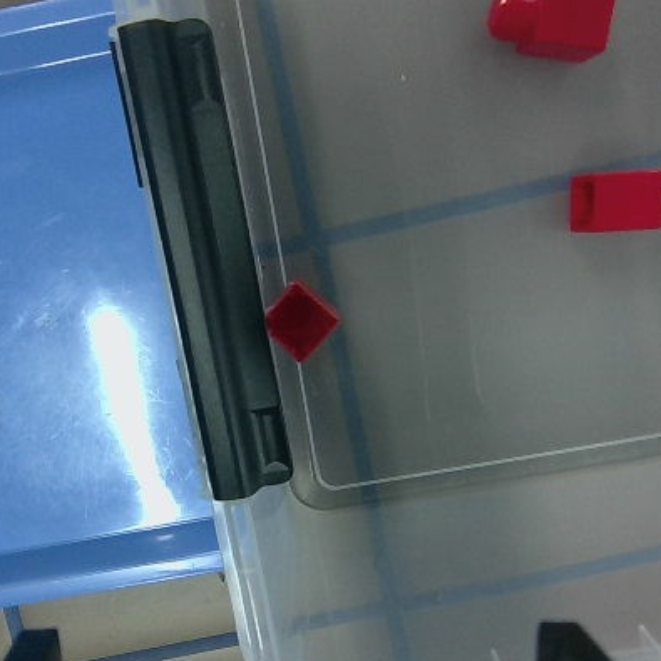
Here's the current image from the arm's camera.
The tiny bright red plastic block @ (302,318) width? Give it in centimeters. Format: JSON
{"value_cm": 3}

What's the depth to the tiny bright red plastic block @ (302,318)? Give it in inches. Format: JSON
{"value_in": 16}

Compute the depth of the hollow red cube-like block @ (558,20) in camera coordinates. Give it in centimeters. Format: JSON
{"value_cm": 40}

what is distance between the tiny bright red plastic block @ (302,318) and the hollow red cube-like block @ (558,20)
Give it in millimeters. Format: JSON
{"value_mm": 200}

